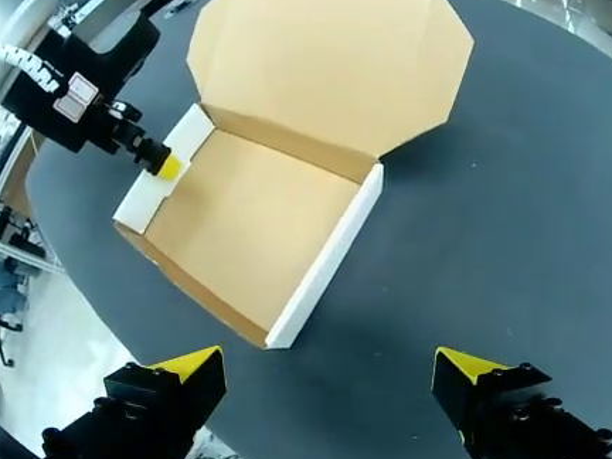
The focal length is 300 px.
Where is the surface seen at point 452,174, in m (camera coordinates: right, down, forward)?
(0.121, -0.046, 0.224)

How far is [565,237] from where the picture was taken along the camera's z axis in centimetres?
18.1

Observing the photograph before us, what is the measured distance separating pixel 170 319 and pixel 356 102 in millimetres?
231

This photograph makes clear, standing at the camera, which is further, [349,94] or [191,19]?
[191,19]

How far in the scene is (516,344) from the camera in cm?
16.6

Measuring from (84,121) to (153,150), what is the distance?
0.08 meters

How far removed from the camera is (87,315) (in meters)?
1.18

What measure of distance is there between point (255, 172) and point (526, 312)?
255 mm

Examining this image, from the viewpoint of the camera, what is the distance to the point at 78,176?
1.160 ft

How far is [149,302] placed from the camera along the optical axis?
0.25m

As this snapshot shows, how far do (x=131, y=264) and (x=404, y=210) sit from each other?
10.42 inches

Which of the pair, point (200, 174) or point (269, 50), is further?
point (200, 174)

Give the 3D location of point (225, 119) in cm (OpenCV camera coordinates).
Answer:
(-8.1, -10.9, 27.6)

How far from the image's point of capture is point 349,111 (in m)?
0.20

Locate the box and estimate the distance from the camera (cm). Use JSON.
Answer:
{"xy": [262, 210], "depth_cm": 24.8}

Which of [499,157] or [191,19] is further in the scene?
[191,19]

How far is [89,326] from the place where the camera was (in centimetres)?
114.8

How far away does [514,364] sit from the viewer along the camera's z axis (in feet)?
0.53
